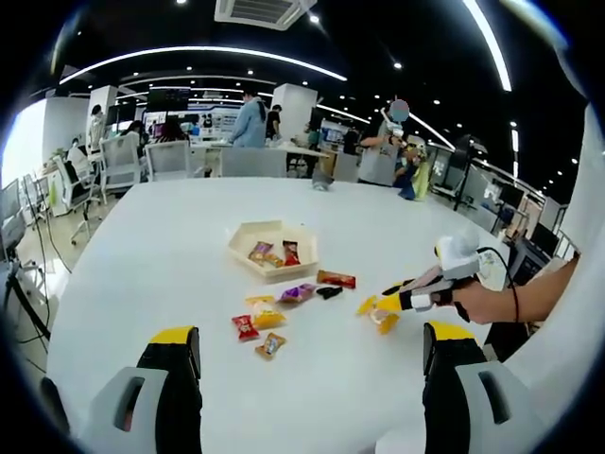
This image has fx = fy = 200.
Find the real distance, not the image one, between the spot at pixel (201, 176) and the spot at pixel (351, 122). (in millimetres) 5363 mm
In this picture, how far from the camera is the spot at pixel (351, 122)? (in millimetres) 5539 mm
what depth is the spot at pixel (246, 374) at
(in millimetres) 209 mm
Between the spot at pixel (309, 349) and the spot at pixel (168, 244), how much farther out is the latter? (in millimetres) 142 mm
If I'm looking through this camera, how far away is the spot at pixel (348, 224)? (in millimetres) 704 mm
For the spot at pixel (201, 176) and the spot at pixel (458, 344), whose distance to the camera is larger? The spot at pixel (201, 176)
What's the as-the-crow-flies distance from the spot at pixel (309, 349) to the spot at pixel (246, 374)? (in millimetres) 102 mm
